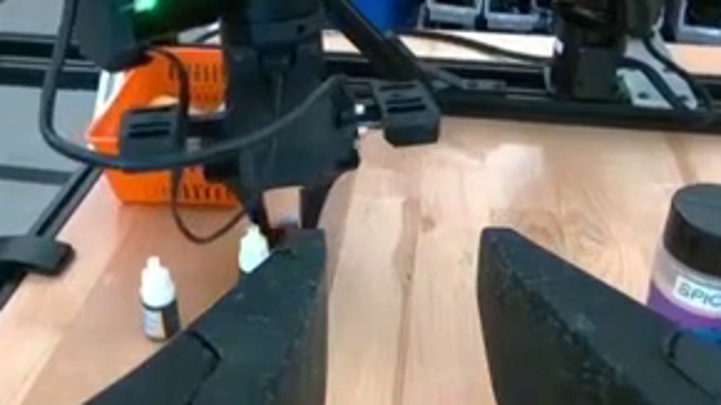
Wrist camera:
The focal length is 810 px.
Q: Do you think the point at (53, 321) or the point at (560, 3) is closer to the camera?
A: the point at (53, 321)
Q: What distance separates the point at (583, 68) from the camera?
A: 63.9 cm
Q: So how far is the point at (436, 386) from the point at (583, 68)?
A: 32.4 cm
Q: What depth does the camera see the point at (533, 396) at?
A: 8.8 cm
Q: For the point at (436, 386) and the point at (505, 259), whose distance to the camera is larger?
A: the point at (436, 386)
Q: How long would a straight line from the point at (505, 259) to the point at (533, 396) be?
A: 1.6 cm
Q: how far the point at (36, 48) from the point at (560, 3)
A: 46.8 cm
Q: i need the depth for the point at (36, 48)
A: 72.2 cm
